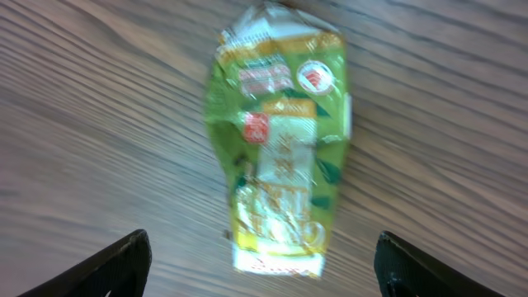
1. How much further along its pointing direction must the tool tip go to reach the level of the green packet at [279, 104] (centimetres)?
about 4.3 cm
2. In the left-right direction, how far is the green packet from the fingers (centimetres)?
right: 0.8 cm
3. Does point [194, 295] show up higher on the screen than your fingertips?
no
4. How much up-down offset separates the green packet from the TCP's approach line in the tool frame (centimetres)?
up: 3.9 cm
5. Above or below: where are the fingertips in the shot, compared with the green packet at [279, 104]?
below
